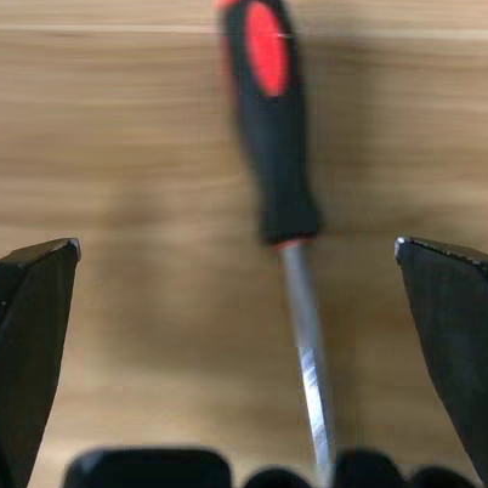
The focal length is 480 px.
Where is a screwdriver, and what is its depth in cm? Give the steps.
Location: (257, 34)
Opposite edges: (261, 237), (320, 228)
Apparent size = sqrt((320 - 261)^2 + (237 - 228)^2) = 60 px
Actual size: about 1.7 cm
Distance = focal length * actual size / apparent size = 480 * 1.7 / 60 = 13.6 cm
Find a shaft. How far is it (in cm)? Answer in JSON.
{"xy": [304, 307], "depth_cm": 13.0}
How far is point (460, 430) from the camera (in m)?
0.08
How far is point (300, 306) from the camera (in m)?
0.13
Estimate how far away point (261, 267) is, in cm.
14.5
